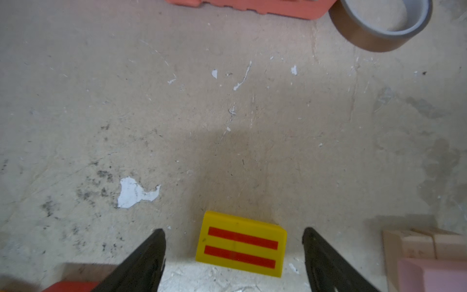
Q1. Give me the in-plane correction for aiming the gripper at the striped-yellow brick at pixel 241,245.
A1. 0.7 centimeters right; 1.8 centimeters down

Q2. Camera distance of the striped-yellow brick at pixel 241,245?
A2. ~11.0 centimeters

